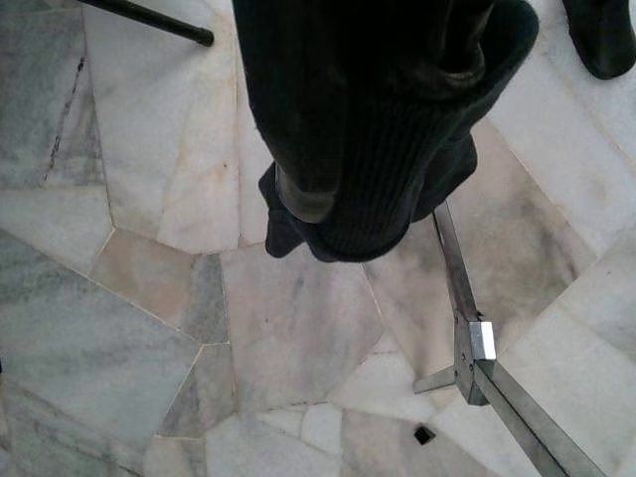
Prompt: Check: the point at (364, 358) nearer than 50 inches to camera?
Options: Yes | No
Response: Yes

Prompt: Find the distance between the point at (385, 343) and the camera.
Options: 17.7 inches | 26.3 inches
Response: 26.3 inches

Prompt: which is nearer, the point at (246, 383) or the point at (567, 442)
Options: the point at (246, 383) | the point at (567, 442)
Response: the point at (567, 442)

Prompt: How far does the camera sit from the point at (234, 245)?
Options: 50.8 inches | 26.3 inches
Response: 26.3 inches

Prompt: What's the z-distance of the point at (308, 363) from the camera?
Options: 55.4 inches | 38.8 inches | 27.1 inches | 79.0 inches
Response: 27.1 inches

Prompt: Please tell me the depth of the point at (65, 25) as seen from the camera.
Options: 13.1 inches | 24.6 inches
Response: 24.6 inches

